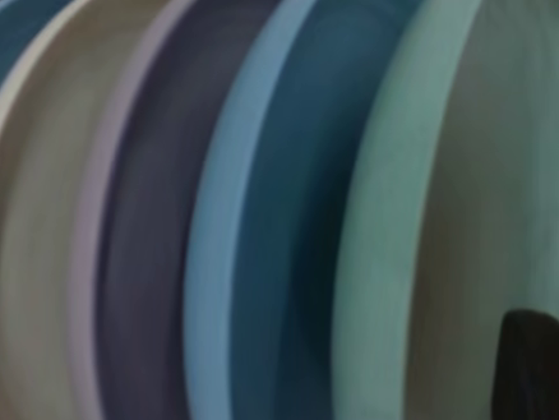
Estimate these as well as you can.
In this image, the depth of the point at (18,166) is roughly 8.4 inches.
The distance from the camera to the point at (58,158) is 8.8 inches.
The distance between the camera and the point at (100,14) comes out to 9.1 inches.
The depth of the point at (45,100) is 8.6 inches.
